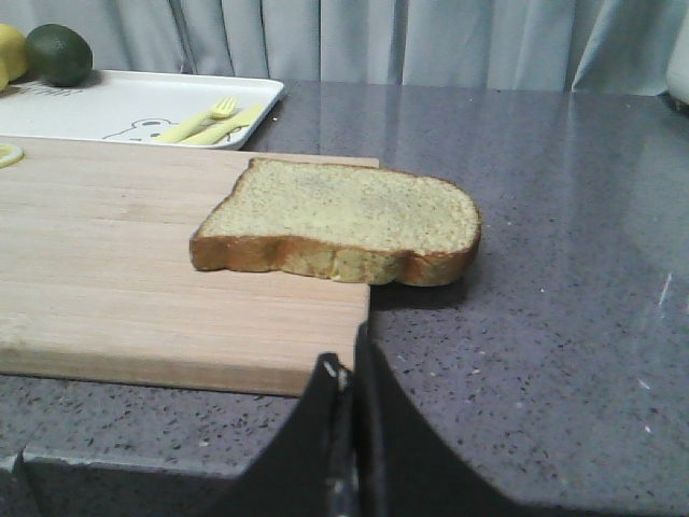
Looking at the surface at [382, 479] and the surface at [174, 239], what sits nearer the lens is the surface at [382, 479].
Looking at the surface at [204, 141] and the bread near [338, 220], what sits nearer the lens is the bread near [338, 220].
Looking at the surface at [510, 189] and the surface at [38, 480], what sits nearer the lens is the surface at [38, 480].
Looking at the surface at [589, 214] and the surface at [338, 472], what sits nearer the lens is the surface at [338, 472].
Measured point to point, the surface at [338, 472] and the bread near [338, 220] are 21.1cm apart.
